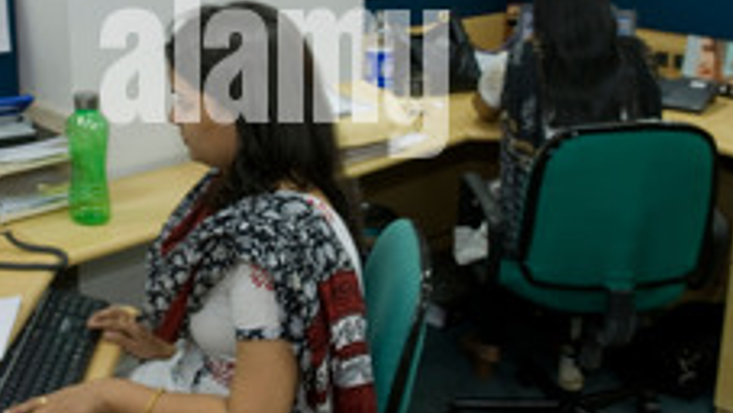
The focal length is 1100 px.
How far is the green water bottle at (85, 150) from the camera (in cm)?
208.0
